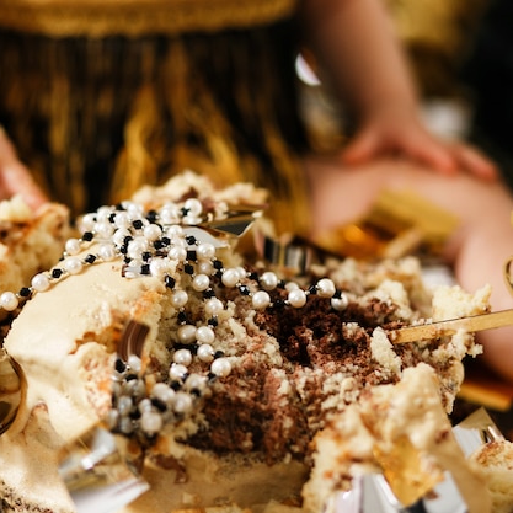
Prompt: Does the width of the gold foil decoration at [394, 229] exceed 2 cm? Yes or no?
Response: Yes.

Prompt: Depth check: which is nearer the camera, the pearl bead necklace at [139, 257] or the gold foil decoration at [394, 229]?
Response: The pearl bead necklace.

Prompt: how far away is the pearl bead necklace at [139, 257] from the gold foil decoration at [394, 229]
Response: 22.7 cm.

